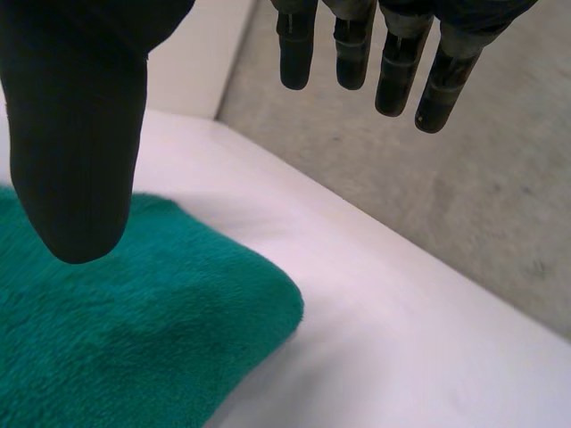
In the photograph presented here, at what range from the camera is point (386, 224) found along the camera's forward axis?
0.671m

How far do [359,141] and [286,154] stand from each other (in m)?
0.180

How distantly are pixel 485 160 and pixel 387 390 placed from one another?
44.3 cm

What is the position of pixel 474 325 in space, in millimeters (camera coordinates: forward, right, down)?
(439, 241, 145)

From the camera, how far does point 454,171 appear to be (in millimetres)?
596

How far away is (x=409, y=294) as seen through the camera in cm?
44.5

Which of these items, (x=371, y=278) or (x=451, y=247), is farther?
(x=451, y=247)

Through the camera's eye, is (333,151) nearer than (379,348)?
No

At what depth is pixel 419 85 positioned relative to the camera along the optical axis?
2.045 feet

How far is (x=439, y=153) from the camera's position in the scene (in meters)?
0.610

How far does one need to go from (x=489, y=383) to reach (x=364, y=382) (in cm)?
16.0

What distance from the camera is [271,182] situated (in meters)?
0.640

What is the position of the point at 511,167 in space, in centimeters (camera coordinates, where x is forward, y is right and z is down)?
(54.5, 35.9, -6.9)

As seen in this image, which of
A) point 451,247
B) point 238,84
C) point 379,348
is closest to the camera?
point 379,348

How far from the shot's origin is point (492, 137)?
0.558 meters

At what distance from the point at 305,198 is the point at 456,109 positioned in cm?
29.6

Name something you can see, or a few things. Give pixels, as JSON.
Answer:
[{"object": "towel", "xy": [134, 330]}]

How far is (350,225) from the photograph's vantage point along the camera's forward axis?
0.597 meters
